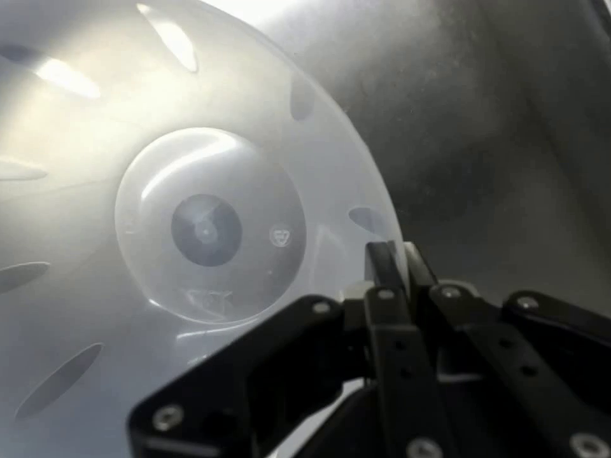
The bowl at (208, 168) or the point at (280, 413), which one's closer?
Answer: The point at (280, 413).
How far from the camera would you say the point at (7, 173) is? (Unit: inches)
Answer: 8.5 in.
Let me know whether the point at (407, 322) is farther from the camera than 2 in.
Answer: Yes.
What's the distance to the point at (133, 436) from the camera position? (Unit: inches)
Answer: 3.2 in.
